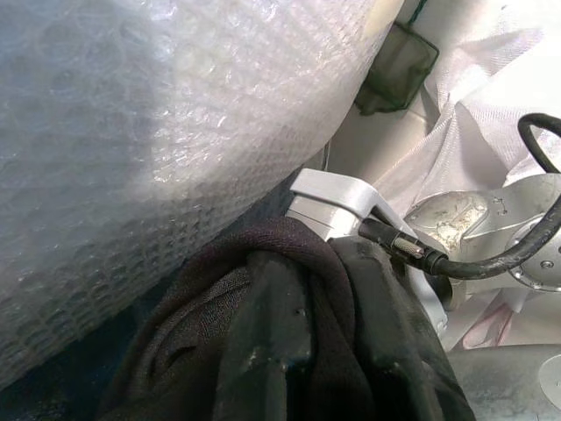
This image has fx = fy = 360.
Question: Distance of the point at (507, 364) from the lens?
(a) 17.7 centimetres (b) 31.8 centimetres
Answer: b

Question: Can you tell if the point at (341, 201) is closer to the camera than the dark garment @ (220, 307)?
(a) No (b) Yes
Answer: a

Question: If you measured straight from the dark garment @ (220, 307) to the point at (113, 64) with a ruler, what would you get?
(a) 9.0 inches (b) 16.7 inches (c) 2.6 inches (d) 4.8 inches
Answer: c

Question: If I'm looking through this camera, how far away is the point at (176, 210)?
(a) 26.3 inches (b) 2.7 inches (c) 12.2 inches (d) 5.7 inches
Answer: d

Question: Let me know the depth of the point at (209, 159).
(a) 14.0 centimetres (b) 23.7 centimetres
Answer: a

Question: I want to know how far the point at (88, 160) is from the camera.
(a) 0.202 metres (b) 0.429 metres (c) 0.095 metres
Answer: c

